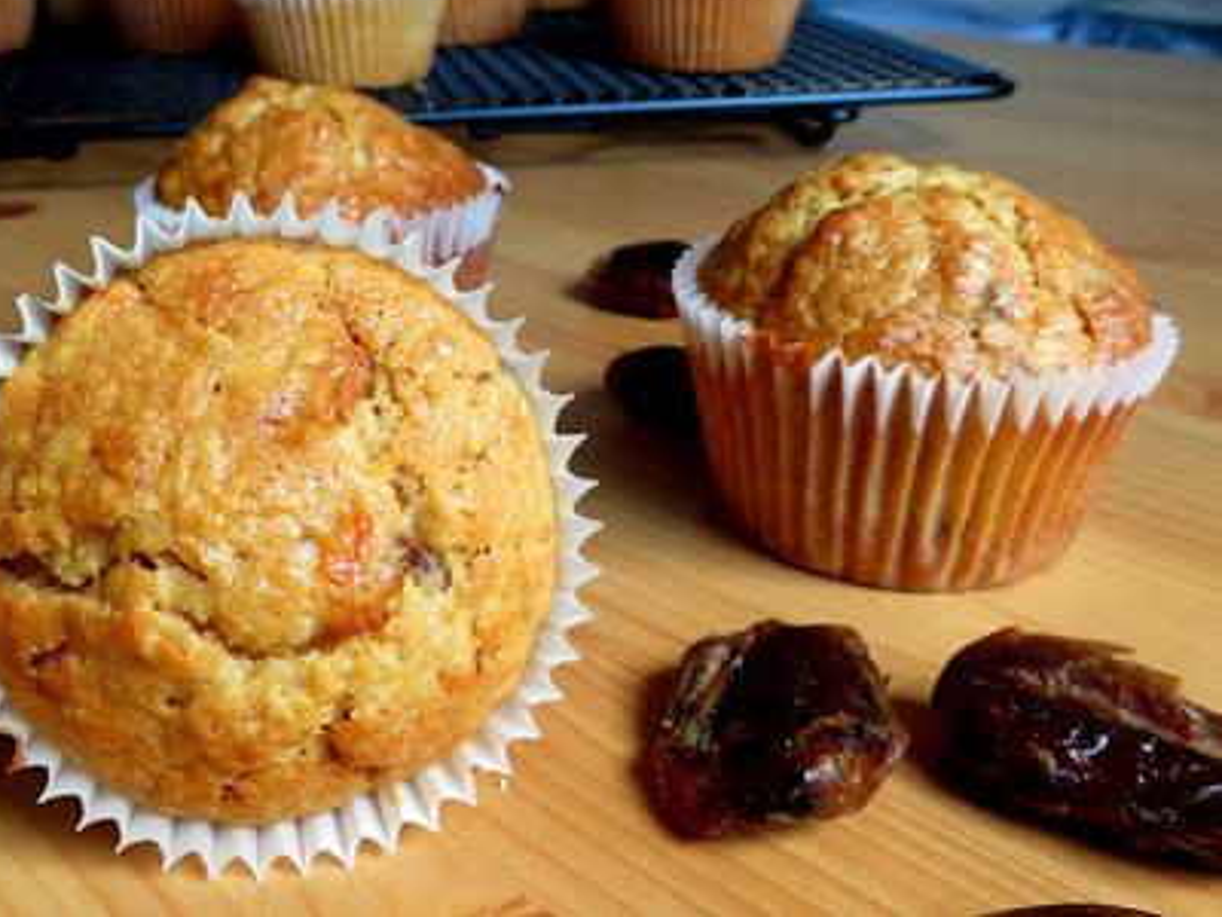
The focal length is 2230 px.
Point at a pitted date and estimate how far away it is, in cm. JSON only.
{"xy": [774, 732], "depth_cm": 26.6}
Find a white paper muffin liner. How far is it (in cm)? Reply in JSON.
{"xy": [377, 802], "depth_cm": 26.4}
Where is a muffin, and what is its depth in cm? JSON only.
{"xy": [914, 374], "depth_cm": 30.5}
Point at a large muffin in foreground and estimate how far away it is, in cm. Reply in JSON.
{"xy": [258, 530], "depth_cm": 24.6}
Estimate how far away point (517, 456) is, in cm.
26.4
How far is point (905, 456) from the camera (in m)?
0.315
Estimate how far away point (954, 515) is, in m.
0.317
